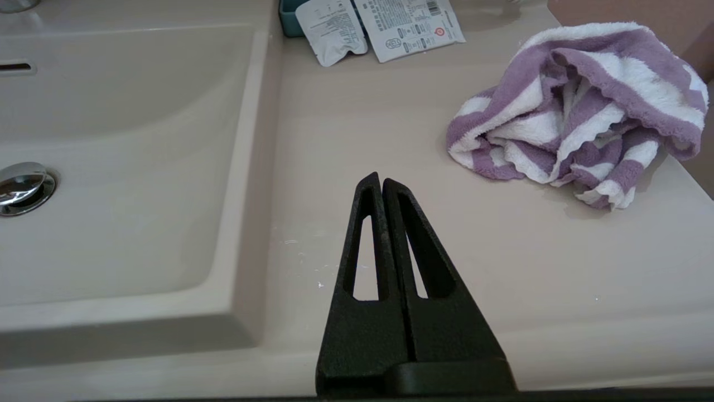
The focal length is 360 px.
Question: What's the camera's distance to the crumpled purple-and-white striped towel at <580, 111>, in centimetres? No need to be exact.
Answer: 28 cm

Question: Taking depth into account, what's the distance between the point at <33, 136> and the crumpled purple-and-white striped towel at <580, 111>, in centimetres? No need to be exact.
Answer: 61 cm

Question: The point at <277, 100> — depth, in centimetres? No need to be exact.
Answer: 36 cm

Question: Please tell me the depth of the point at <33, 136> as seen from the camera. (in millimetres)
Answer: 434 mm

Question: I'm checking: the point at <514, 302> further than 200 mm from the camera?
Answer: yes

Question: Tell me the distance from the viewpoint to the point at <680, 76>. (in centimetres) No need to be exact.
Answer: 27 cm

